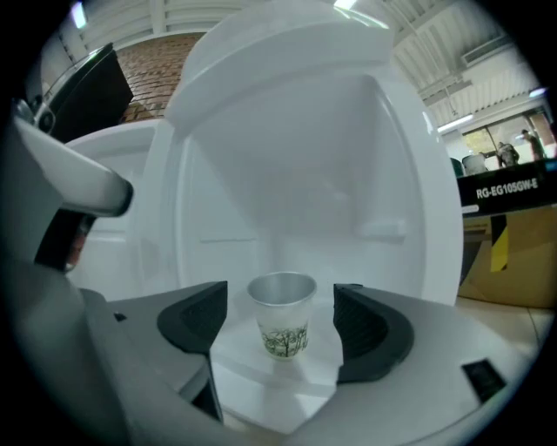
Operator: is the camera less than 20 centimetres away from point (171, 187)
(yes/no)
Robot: yes
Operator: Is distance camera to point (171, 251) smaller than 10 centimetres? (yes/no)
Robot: no
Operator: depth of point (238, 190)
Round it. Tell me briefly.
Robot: About 22 centimetres.
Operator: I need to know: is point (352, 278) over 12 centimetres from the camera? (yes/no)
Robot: yes
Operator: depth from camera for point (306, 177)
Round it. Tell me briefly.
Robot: It's 26 centimetres away.
